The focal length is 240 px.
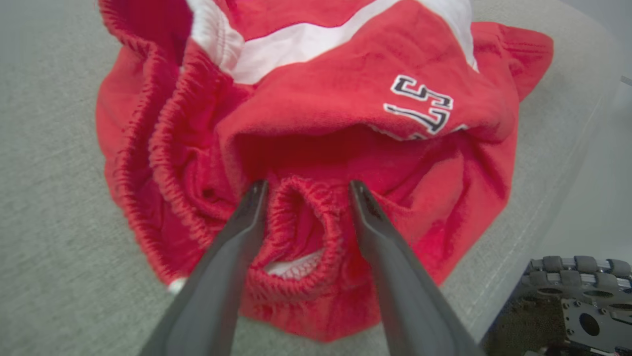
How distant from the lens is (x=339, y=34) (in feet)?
0.460

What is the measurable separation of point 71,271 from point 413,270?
129mm

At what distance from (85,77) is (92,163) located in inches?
2.77

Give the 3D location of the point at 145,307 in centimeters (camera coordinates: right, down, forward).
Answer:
(-6.5, 5.2, 9.1)

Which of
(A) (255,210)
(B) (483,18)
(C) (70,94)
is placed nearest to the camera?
(A) (255,210)

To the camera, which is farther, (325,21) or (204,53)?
(325,21)

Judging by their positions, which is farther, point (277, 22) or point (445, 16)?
point (277, 22)

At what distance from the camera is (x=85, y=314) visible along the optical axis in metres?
0.088

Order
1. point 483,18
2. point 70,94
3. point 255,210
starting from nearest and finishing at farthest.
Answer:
point 255,210 → point 70,94 → point 483,18

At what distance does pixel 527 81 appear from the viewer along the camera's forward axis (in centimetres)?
18.5

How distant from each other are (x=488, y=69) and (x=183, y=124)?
0.198 meters

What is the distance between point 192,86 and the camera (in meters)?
0.097

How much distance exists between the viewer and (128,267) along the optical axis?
9.7 centimetres

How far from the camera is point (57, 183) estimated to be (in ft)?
0.361

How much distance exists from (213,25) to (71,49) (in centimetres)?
14.7

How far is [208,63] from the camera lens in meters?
0.099

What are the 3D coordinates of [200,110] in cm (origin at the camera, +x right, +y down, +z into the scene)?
(-4.9, -2.7, 10.5)

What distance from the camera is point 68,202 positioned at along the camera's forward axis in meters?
0.106

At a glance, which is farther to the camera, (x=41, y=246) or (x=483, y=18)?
(x=483, y=18)

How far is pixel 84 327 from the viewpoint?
86 millimetres

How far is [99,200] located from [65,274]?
0.106ft

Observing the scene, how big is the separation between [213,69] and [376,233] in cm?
9.3

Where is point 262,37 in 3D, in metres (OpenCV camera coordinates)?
(-0.033, -0.085, 0.151)
